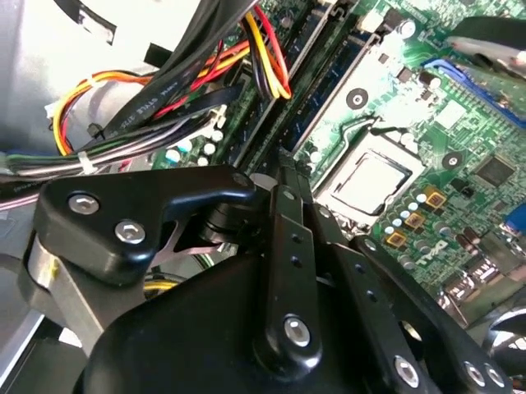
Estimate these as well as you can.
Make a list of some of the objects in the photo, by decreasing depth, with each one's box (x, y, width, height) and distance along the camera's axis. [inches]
green computer motherboard: [205, 0, 321, 325], 7.4 in
black cable bundle: [0, 116, 210, 95], 4.5 in
yellow and red wire: [52, 6, 240, 149], 4.1 in
black cable bundle: [241, 18, 32, 81], 4.1 in
black cable bundle: [104, 0, 152, 138], 3.6 in

